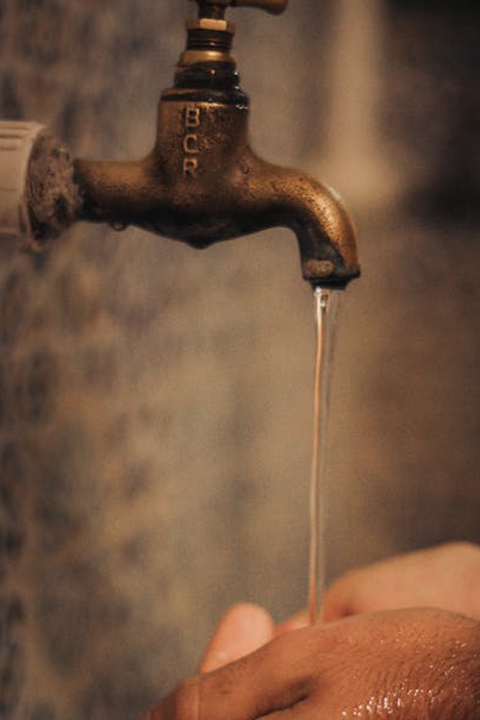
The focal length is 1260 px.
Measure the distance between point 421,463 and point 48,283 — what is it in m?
0.58

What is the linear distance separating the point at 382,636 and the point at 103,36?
17.6 inches

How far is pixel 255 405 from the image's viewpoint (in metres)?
1.13

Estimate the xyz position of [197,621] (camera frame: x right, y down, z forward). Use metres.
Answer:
(-0.04, 0.23, 1.07)

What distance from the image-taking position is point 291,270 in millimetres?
1168

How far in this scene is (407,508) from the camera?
1.27m

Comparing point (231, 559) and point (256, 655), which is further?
point (231, 559)

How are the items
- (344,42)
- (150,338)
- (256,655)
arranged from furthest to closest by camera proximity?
(344,42) → (150,338) → (256,655)

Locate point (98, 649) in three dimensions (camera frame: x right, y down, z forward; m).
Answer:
(-0.10, 0.21, 0.90)

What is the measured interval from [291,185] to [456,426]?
0.72m

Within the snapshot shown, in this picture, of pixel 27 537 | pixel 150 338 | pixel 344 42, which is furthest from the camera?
pixel 344 42

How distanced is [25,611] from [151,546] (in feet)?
0.67

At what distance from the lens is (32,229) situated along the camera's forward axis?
588 millimetres

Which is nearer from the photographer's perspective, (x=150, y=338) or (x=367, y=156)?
(x=150, y=338)

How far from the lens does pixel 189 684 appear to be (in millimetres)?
654

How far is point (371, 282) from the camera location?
1258mm

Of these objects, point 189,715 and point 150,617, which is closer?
point 189,715

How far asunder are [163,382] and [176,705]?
37 cm

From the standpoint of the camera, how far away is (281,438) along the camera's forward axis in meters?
1.17

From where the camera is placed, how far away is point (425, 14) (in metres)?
1.26

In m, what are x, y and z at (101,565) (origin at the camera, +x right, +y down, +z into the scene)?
(-0.10, 0.15, 0.90)

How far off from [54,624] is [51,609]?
1cm

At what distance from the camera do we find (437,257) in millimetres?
1260
